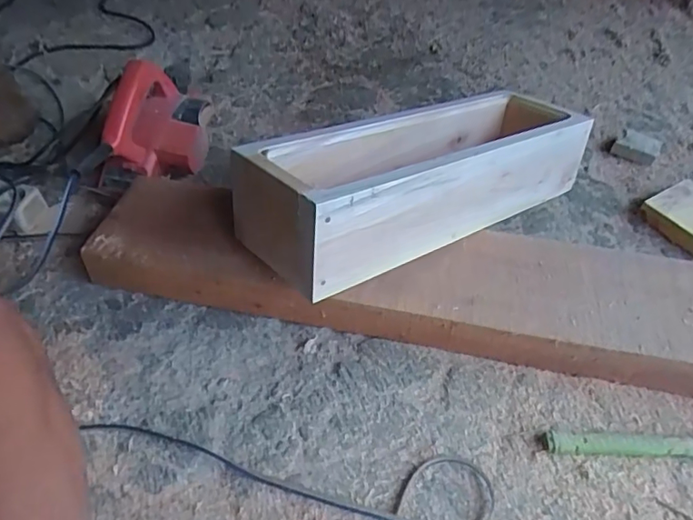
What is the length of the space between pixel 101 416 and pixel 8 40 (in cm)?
87.5

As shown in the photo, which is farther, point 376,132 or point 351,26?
point 351,26

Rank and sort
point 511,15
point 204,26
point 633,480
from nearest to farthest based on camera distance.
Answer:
point 633,480
point 204,26
point 511,15

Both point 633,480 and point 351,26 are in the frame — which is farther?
point 351,26

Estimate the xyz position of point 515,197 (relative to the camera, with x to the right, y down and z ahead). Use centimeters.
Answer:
(21.8, -8.0, 69.5)

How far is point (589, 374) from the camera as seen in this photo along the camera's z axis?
0.610 m

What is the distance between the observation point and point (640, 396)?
599 millimetres

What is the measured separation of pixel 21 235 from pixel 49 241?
1.41 inches

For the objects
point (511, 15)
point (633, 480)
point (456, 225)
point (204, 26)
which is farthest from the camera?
point (511, 15)

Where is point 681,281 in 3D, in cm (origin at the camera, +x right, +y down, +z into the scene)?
(39.4, 2.5, 63.2)

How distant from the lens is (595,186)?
0.845 metres

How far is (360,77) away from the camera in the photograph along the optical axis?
1041 mm

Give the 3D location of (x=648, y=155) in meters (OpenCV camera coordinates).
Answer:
(0.500, -0.174, 0.892)

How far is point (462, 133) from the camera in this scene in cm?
77.8

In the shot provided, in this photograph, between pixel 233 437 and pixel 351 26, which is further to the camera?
pixel 351 26

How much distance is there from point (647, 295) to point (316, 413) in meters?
0.395

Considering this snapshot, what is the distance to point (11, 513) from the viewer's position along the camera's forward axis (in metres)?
0.264

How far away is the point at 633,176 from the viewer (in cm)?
87.3

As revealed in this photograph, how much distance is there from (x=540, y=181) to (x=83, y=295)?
605 millimetres

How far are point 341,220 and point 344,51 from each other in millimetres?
718

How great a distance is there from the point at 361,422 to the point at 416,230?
8.40 inches

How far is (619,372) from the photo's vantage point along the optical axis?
59.3 cm

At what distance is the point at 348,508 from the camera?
507 mm
